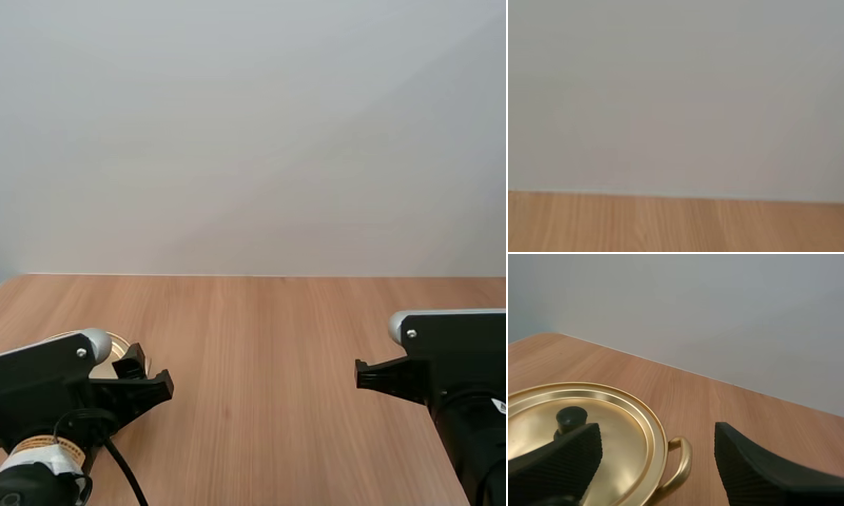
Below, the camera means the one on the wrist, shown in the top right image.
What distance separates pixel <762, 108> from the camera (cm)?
45.9 cm

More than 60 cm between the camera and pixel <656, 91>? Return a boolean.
false

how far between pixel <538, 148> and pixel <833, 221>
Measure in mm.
302 mm

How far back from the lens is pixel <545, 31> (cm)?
41.9 cm

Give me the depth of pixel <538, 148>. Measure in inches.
18.1 in

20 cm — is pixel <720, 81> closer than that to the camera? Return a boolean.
false

